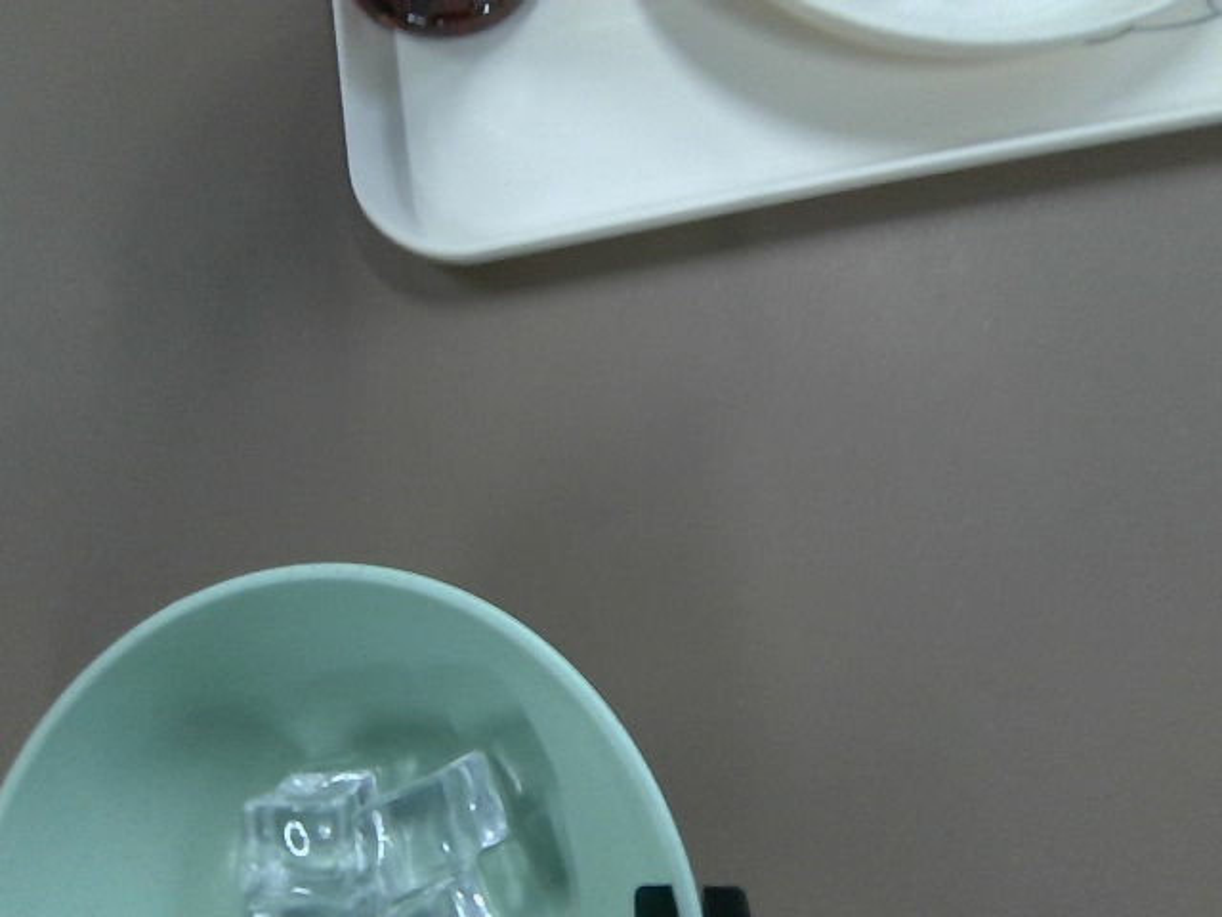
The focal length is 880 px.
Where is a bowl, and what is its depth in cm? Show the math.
Pixel: (273, 673)
Opposite edges: (29, 740), (629, 740)
Span in the image = 629 - 29 = 600 px
Physical span ~ 11.9 cm
Depth = focal length * physical span / span in the image = 880 * 11.9 / 600 = 17.5 cm
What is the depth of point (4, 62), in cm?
30.3
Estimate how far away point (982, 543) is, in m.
0.244
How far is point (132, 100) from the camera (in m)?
0.295
